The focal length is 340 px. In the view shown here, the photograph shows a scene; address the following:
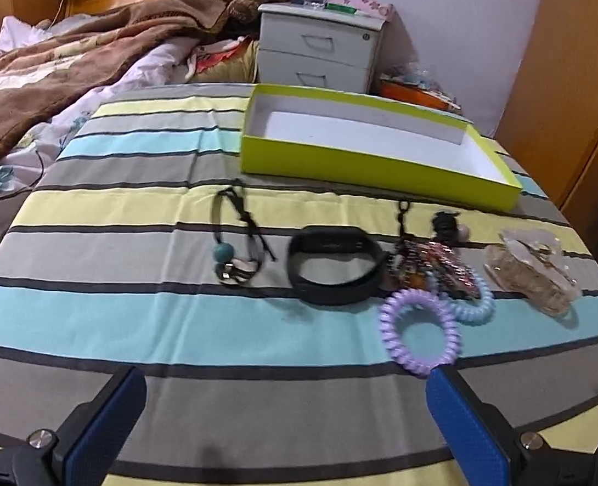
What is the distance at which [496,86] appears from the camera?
123.1 cm

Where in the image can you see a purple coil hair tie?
(419, 331)

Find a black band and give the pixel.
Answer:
(337, 265)

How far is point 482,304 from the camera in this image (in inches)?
8.01

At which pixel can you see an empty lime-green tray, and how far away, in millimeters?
(372, 167), 273 millimeters

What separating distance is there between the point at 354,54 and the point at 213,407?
1100 mm

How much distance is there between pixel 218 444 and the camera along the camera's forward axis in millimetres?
127

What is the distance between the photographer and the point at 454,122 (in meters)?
0.394

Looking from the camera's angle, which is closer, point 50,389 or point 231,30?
point 50,389

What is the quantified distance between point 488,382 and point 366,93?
1.093 m

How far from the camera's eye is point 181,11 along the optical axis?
0.919m

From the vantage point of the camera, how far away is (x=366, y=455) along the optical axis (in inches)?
5.19

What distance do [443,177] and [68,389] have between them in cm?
31.5

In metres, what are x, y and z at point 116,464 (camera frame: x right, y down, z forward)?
(-0.081, 0.097, 0.109)

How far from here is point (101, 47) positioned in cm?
80.6

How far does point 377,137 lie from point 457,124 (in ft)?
0.422

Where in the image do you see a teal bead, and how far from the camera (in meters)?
(221,252), 0.194 meters

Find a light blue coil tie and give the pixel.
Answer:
(474, 301)

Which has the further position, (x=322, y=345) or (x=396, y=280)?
(x=396, y=280)

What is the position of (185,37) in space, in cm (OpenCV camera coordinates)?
(-33.6, -64.0, 85.4)

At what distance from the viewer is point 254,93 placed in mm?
348

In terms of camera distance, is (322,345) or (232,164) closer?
(322,345)
